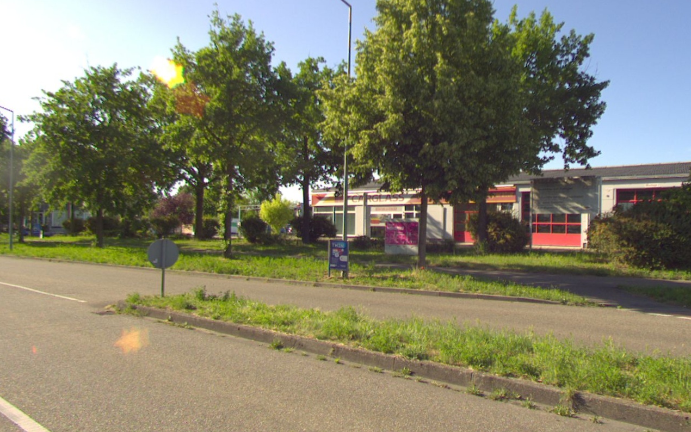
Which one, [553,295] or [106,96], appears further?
[106,96]

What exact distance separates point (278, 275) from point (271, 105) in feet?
29.0

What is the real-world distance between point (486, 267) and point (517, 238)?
10.6 ft

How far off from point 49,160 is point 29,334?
73.9 feet

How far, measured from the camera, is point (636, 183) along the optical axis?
2925cm

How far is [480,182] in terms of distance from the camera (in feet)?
48.1

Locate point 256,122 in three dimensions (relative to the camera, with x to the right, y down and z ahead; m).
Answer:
(-3.44, -3.60, 21.84)

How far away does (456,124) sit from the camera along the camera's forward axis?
45.2 feet

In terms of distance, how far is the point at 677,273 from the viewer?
55.1 feet

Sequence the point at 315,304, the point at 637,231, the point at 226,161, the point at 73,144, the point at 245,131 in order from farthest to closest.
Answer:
the point at 73,144 > the point at 245,131 > the point at 226,161 > the point at 637,231 > the point at 315,304

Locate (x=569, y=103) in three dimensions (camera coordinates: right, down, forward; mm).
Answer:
(9588, -4658, 22337)

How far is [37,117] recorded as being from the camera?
99.3 feet

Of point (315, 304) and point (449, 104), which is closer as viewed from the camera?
point (315, 304)

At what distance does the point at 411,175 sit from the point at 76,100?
21772 millimetres

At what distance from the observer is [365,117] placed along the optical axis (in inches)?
586

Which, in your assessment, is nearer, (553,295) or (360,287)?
(553,295)

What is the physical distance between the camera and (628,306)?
486 inches

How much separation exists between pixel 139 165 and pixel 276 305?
20060mm

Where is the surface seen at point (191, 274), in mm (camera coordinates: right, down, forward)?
(-5423, 2037, 20027)

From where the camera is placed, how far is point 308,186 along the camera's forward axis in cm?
3199

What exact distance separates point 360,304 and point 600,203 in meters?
14.5

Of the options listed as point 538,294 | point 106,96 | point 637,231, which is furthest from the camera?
point 106,96

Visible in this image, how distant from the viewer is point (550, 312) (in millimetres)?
10921
